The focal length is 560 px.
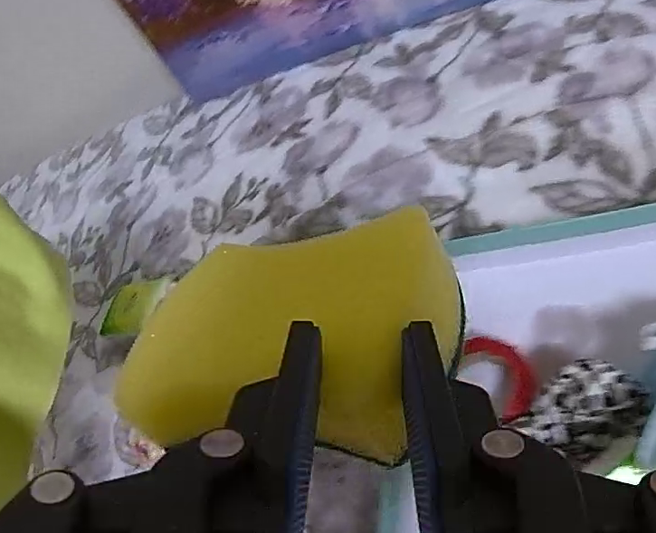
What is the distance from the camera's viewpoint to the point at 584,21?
1.098 ft

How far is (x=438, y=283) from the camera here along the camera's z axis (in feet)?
0.465

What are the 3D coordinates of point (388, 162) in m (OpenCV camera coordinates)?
(0.041, -0.070, 0.370)

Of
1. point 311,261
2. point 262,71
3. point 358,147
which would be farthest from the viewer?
point 262,71

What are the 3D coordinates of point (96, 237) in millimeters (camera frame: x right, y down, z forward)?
(-233, -24, 527)

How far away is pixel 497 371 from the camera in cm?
26.1

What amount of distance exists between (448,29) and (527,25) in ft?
0.226

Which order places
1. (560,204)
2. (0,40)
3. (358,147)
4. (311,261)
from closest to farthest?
(311,261)
(560,204)
(358,147)
(0,40)

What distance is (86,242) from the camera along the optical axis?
53.3cm

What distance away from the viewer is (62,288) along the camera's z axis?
22.1 centimetres

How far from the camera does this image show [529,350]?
10.14 inches

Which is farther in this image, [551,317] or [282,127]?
[282,127]

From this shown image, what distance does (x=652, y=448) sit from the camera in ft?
0.552

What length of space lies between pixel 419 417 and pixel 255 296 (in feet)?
0.229

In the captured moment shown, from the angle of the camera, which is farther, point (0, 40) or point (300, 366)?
point (0, 40)

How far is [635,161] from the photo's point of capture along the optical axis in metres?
0.271

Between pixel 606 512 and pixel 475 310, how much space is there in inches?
8.57

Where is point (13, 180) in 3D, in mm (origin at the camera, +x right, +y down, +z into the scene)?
(-488, -117, 755)

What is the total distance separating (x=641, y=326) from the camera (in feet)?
0.759

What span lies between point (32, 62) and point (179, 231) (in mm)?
364

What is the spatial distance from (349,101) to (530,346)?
249 mm

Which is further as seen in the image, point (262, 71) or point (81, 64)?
point (81, 64)
